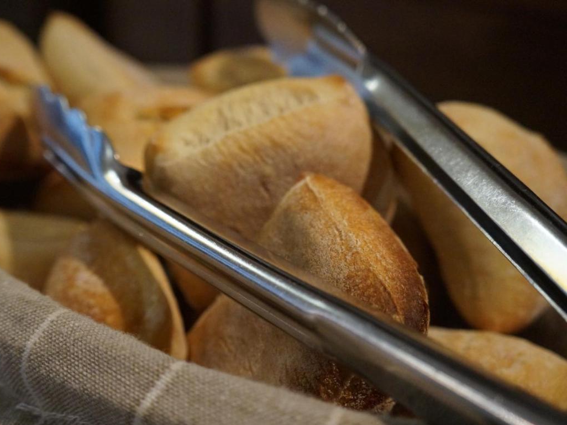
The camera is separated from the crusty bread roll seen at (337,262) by 31.2 centimetres.
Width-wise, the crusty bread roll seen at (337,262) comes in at 7.0 centimetres.
